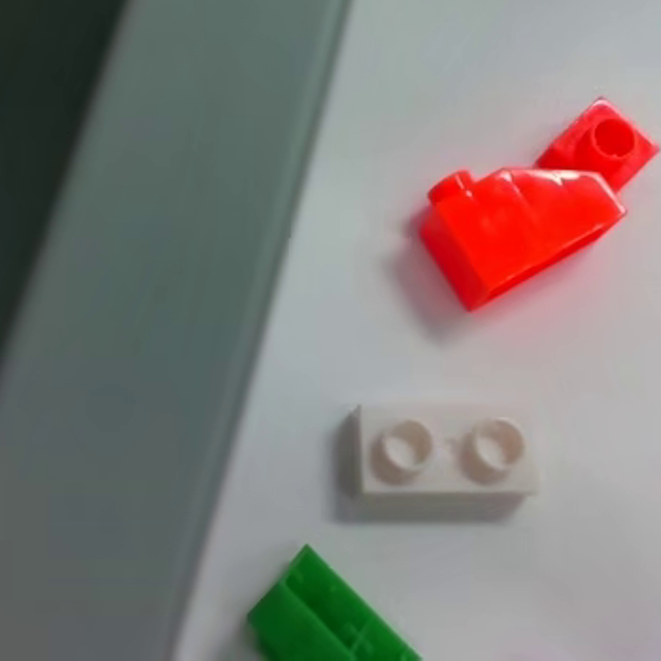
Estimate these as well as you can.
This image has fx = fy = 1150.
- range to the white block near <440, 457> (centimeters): 20.0
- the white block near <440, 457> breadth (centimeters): 1.7
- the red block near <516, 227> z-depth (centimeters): 21.2
